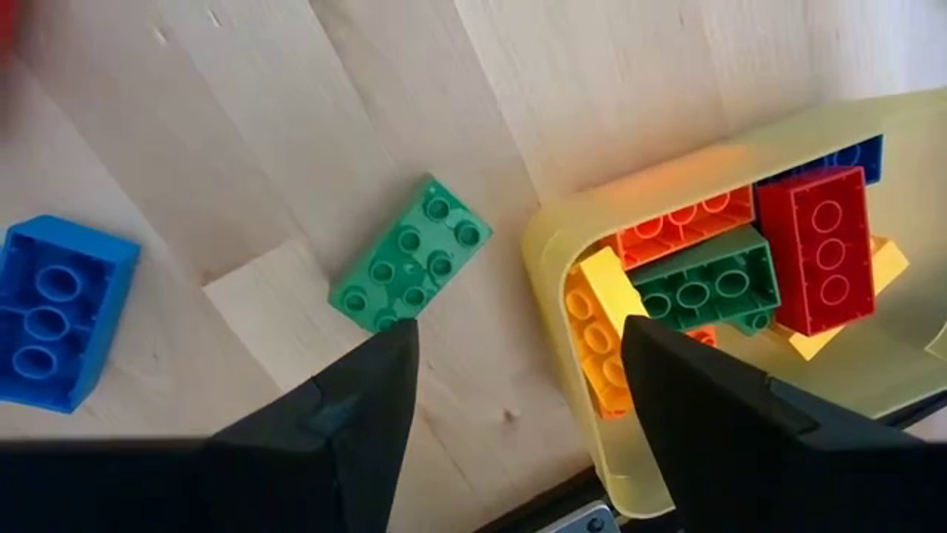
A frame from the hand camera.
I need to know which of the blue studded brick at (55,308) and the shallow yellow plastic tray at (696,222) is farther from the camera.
the shallow yellow plastic tray

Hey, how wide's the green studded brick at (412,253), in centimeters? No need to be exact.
around 3 cm

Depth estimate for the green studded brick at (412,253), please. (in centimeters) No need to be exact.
around 19 cm

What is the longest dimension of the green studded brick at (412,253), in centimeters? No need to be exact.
around 6 cm

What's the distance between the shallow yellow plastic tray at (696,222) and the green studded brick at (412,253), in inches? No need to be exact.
around 5 in

